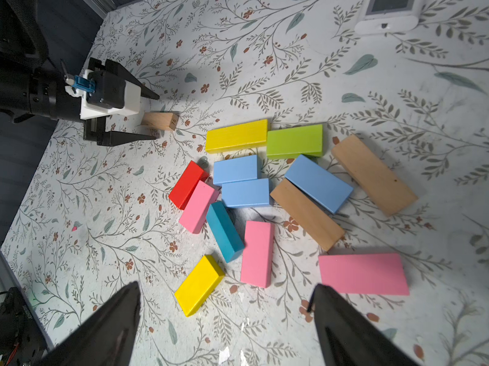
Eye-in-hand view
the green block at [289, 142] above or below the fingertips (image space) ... above
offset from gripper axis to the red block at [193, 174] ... 5 centimetres to the left, 3 centimetres down
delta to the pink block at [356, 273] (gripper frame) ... 11 centimetres to the right, 5 centimetres down, 6 centimetres forward
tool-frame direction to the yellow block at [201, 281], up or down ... down
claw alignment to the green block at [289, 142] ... 7 centimetres to the right, 2 centimetres up
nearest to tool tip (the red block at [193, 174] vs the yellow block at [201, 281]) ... the yellow block
